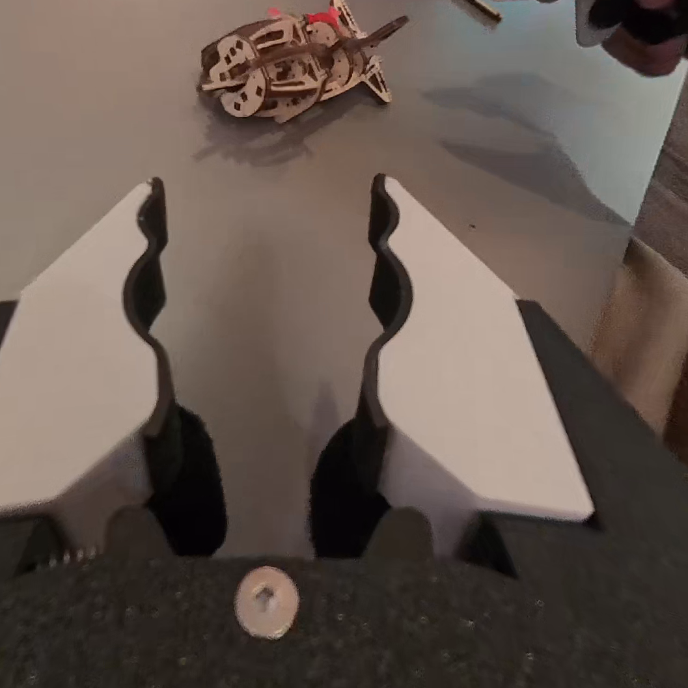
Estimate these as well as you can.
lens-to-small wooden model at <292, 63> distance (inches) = 8.6
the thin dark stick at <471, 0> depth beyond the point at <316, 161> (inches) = 4.6
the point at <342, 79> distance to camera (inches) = 9.6
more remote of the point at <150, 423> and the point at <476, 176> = point at <476, 176>
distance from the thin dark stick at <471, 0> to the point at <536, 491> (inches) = 15.9
